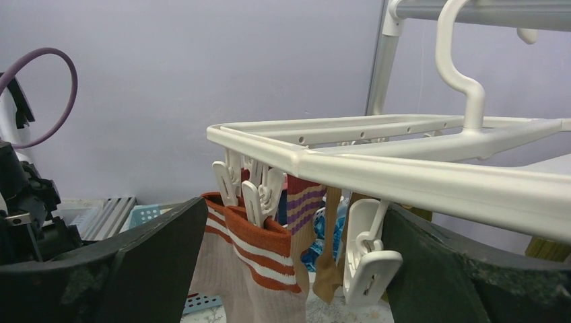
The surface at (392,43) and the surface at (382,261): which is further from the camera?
surface at (392,43)

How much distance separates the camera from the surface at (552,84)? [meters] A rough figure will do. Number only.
0.60

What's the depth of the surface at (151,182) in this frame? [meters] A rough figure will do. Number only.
0.90

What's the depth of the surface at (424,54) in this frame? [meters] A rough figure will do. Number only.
0.75

